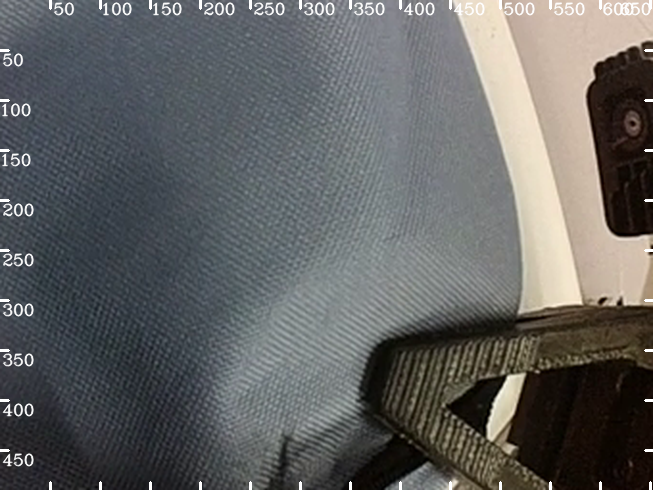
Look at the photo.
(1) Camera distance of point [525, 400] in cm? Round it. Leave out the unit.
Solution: 18
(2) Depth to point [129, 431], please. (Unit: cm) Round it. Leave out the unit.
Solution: 13
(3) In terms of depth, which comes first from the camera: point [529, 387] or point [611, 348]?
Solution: point [611, 348]
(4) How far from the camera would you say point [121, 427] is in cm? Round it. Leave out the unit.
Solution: 13
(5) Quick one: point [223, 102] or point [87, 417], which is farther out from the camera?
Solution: point [223, 102]
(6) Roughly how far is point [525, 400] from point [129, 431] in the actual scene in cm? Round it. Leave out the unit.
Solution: 11
